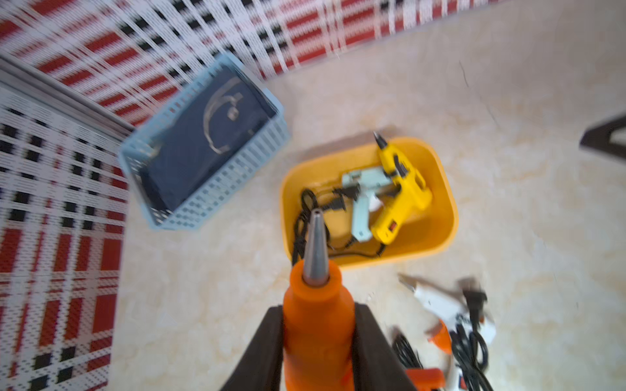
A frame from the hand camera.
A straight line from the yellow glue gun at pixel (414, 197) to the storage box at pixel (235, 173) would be 30.4 cm long.
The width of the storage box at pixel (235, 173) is 29.2 cm.
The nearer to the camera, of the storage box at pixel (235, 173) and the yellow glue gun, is the yellow glue gun.
